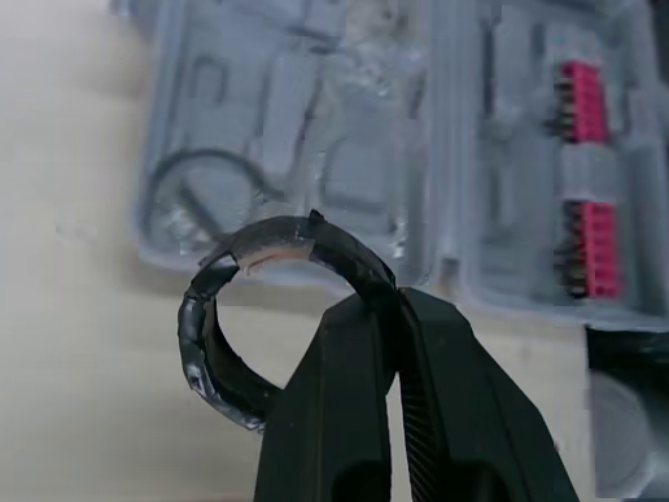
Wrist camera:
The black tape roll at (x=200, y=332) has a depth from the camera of 87 mm.
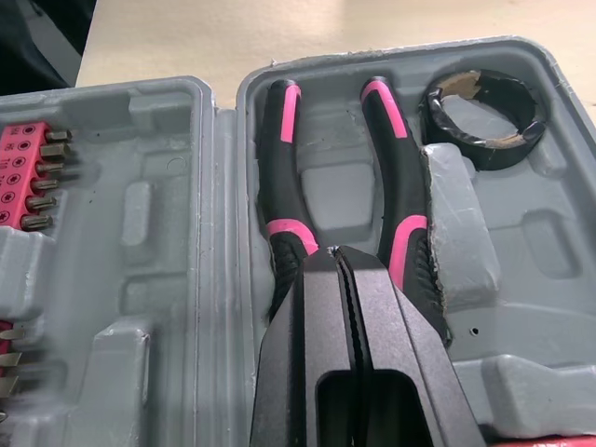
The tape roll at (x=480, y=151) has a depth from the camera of 129 mm.
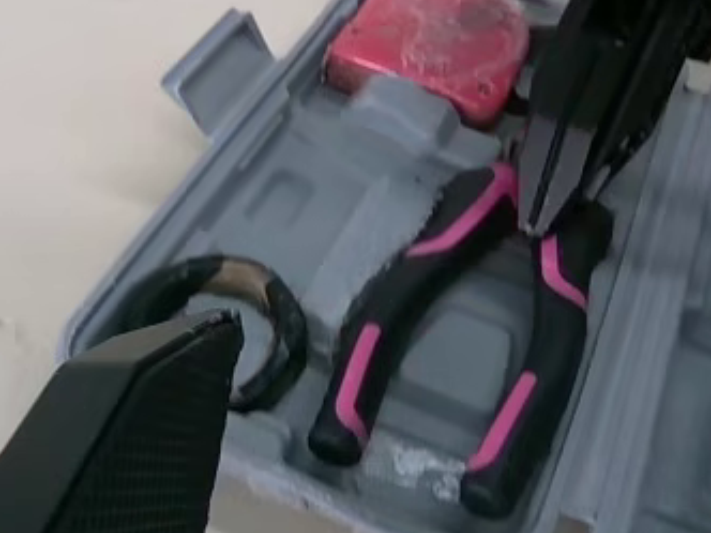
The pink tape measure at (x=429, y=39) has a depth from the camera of 277 mm.
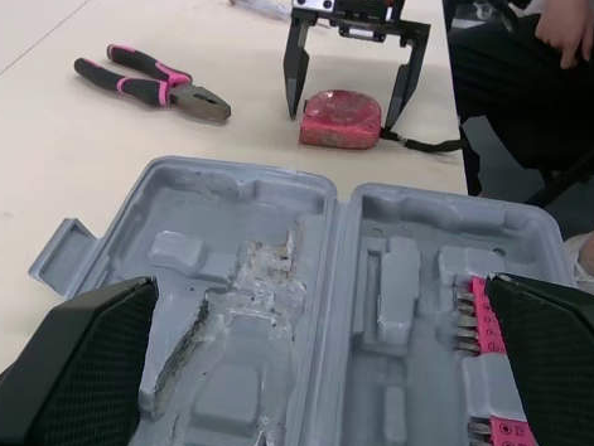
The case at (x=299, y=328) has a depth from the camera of 238 mm.
